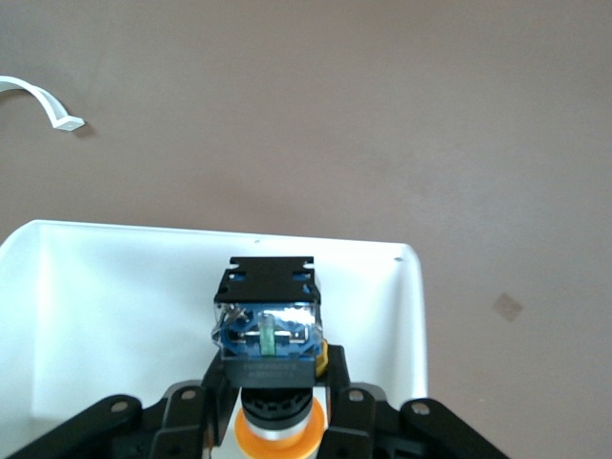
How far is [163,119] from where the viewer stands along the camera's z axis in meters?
0.468

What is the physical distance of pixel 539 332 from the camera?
43.3cm

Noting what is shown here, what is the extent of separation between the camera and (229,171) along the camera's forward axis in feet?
1.514

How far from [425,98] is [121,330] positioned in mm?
396

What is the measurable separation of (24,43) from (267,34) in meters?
0.323

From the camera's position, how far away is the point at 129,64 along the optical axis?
471 mm

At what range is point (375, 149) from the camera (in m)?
0.444

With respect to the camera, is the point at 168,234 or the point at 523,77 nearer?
the point at 168,234

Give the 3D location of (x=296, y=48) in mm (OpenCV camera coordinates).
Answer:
(-14, -224, 451)

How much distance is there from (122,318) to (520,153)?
1.457 feet

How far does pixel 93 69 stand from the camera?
18.69 inches

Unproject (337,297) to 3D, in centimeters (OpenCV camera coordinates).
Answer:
(1.9, 4.5, 24.9)

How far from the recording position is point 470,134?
1.423ft

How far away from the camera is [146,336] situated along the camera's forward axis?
27.1 centimetres

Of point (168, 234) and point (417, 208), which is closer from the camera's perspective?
point (168, 234)

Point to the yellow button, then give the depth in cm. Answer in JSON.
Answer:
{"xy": [308, 439], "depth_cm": 15.3}

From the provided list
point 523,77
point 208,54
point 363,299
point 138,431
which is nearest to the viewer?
point 138,431

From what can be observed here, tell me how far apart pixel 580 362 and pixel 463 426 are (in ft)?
1.450
